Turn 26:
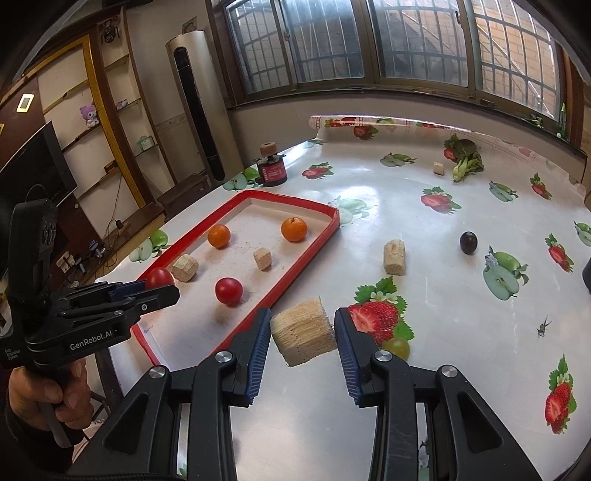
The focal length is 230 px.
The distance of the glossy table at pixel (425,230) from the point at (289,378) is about 26 centimetres.
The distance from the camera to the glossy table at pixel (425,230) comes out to 29 centimetres.
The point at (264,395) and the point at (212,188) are 133 centimetres apart.
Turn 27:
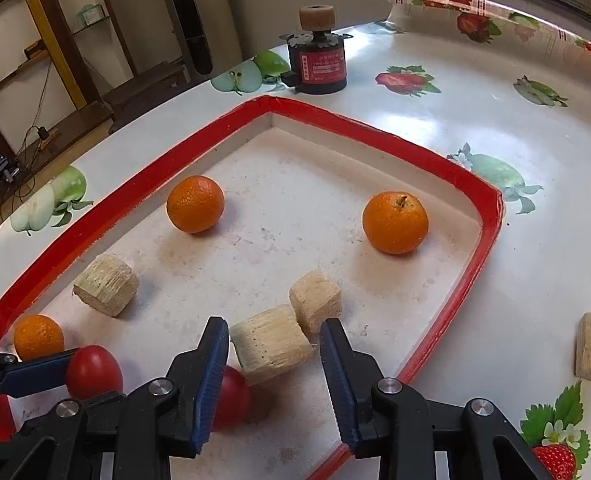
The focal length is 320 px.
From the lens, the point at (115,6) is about 131 centimetres away.
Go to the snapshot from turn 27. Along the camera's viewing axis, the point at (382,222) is 16 centimetres out.
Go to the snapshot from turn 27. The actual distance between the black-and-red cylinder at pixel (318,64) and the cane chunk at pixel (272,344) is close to 26 centimetres.
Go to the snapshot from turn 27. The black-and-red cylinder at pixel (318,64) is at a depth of 28 centimetres.
